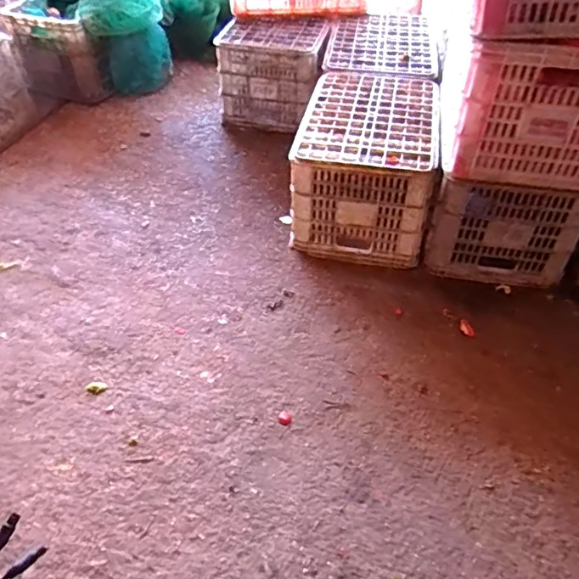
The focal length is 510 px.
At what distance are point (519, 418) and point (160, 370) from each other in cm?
75.3

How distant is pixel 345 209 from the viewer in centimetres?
124.3

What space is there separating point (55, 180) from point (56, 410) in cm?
81.7

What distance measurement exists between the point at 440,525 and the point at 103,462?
0.623 meters

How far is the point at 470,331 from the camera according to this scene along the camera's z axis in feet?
3.835

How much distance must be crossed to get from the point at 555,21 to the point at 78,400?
113.2 cm

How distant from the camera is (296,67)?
163.7cm

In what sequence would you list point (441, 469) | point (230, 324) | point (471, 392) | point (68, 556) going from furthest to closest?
1. point (230, 324)
2. point (471, 392)
3. point (441, 469)
4. point (68, 556)

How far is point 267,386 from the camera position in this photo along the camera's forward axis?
3.526ft

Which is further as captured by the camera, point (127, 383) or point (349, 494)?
point (127, 383)

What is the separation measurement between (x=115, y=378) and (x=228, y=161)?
866mm

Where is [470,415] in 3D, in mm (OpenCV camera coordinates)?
(366, 255, 1033)

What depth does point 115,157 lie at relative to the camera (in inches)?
65.59

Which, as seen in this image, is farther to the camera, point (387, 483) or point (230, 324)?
point (230, 324)

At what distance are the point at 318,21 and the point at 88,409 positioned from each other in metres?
1.459

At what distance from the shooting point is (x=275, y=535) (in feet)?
2.871

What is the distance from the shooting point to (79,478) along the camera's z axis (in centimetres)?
93.9

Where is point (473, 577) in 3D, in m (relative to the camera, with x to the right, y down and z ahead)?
(0.301, 0.472, 0.836)

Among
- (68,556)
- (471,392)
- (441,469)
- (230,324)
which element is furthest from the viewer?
(230,324)

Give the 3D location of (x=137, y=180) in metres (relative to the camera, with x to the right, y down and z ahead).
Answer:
(-0.474, -0.339, 1.588)

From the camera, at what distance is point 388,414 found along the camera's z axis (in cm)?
103.0

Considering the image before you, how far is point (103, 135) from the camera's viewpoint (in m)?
1.743
